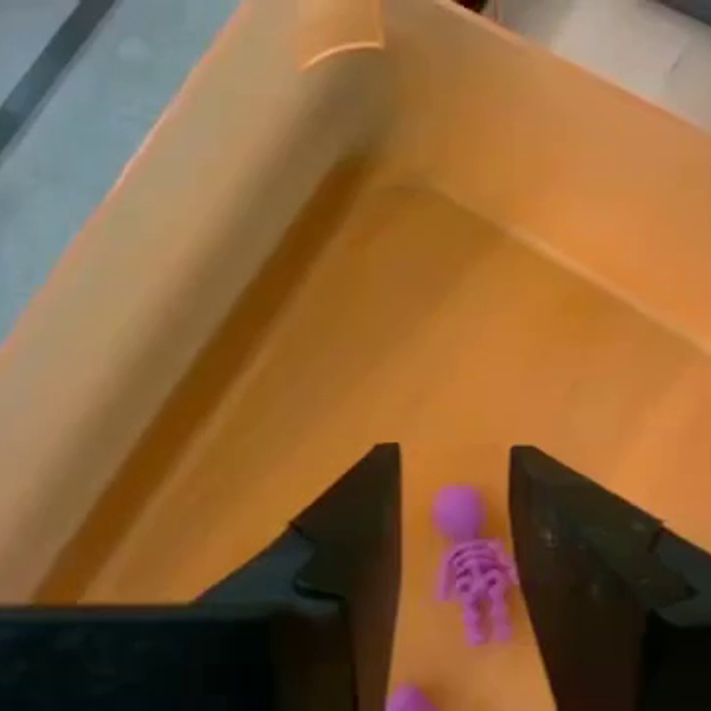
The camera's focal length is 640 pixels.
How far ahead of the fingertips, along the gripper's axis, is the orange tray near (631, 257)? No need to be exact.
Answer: 4 cm
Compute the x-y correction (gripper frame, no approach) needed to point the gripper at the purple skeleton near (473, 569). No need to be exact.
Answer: Right by 1 cm, down by 4 cm
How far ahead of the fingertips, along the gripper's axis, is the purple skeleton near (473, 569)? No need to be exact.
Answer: 2 cm
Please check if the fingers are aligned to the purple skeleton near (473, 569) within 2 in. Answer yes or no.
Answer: Yes
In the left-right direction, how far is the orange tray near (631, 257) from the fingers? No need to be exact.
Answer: Right by 4 cm
